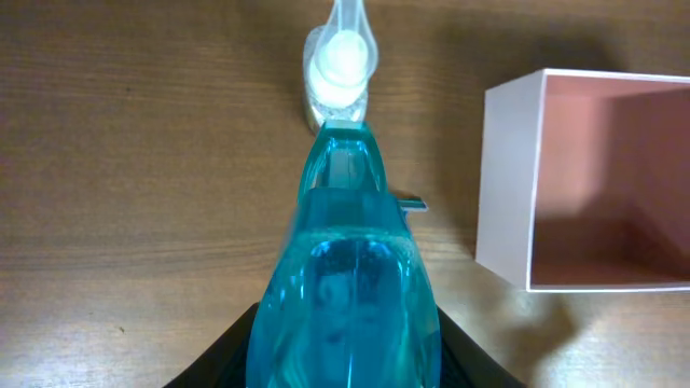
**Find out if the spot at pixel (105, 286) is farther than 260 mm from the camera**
yes

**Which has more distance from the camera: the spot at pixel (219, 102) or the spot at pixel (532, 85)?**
the spot at pixel (219, 102)

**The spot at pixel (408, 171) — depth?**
around 377 mm

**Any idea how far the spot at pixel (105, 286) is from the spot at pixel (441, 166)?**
around 369 mm

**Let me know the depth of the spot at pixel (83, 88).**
around 334 mm

